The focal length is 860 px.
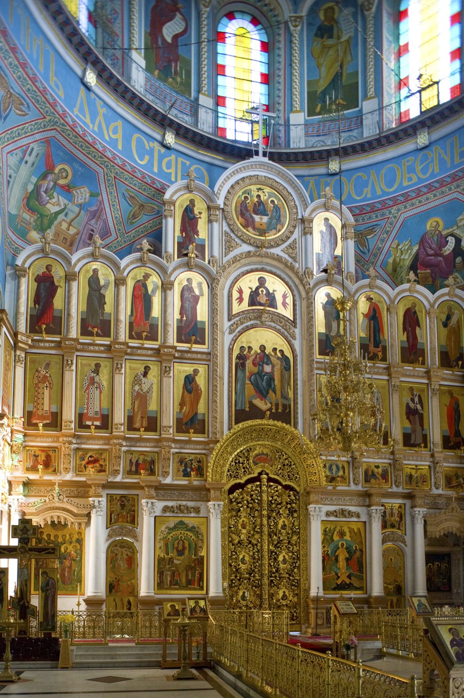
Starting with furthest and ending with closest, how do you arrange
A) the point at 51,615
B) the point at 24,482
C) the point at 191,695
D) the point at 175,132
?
the point at 175,132
the point at 24,482
the point at 51,615
the point at 191,695

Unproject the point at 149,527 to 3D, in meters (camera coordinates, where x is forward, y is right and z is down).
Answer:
(18.05, -1.73, 3.77)

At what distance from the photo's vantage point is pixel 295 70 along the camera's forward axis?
965 inches

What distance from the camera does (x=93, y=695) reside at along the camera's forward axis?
429 inches

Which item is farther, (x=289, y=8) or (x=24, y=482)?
(x=289, y=8)

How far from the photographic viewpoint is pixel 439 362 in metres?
21.1

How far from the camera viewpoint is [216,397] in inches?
758

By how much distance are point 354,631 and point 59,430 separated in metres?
7.26

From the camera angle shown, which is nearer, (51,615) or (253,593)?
(51,615)

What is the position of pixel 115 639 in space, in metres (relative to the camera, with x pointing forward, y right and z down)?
(15.80, -2.16, 5.36)

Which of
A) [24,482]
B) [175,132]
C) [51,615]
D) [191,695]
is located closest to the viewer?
[191,695]

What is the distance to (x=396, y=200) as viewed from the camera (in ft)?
75.8

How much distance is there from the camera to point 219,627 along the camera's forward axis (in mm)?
14023

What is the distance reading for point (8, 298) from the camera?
1834 centimetres

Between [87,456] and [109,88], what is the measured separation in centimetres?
897

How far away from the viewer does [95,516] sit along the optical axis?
697 inches

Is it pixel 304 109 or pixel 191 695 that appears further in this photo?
pixel 304 109

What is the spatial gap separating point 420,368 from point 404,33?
33.4ft

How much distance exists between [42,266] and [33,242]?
100cm

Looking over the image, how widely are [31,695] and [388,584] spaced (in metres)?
10.9

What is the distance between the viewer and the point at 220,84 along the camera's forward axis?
24578mm

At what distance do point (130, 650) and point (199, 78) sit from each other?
15.6m

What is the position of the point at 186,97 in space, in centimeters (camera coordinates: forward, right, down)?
(2339, -126, -688)
